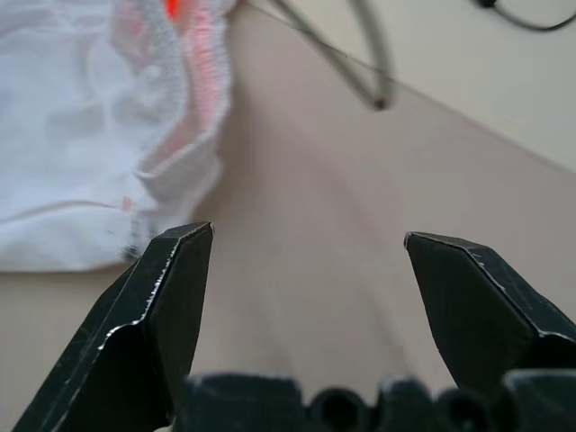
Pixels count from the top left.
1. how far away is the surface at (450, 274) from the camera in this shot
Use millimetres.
78 millimetres, roughly.
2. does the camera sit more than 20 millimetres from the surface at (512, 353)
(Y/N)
Y
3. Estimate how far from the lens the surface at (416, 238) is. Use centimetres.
Around 9.8 centimetres.
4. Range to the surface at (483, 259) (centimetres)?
The camera is 7.0 centimetres from the surface at (483, 259).
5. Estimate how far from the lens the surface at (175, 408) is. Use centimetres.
Its depth is about 6.5 centimetres.
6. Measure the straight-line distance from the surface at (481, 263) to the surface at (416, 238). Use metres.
Around 0.029 metres.
